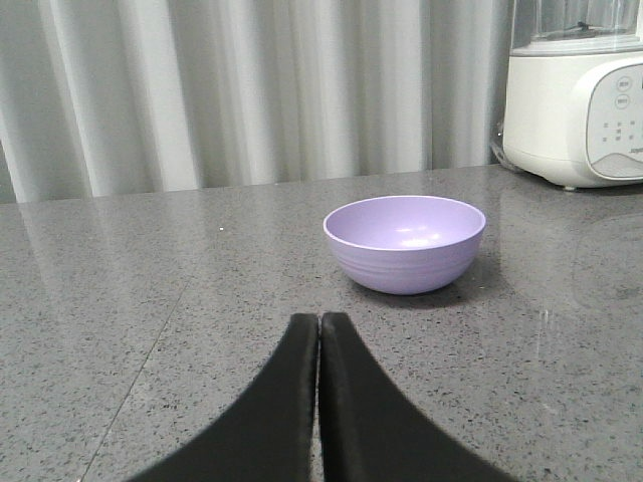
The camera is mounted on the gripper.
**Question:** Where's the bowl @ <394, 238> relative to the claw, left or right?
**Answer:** right

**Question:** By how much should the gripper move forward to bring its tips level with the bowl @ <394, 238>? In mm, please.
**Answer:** 341

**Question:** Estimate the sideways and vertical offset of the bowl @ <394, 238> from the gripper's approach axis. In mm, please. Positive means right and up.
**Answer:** 73, -113

